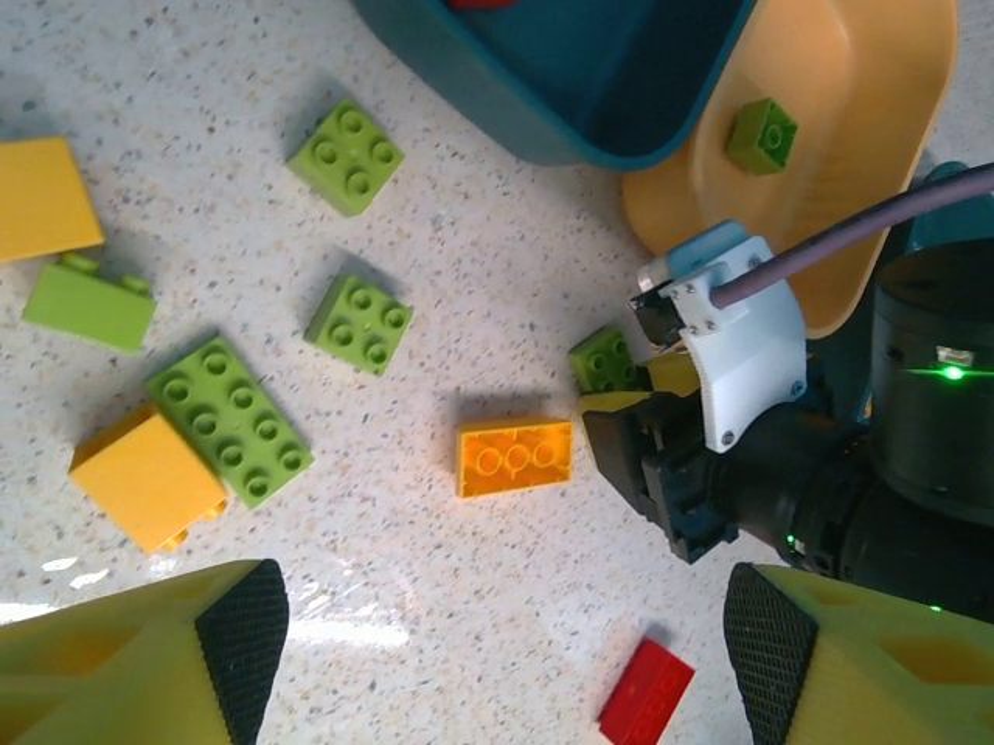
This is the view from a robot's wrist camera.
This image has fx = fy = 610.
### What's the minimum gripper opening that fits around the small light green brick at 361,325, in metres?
0.035 m

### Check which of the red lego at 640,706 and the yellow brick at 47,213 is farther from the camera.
the red lego

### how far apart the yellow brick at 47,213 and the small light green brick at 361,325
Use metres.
0.106 m

